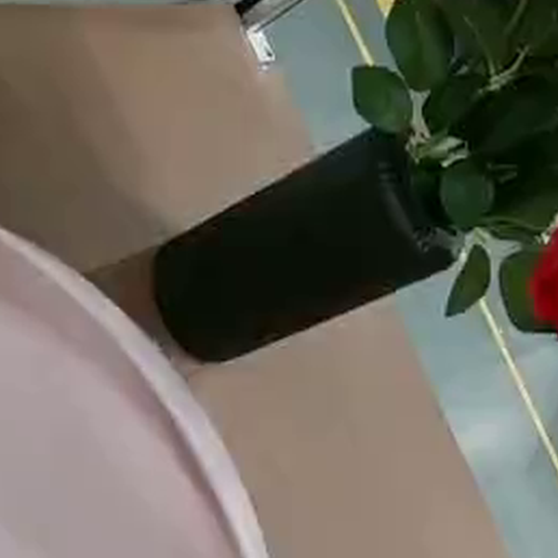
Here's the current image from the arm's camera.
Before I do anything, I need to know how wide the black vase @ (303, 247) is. 0.091 m
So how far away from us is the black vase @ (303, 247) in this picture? 0.501 m
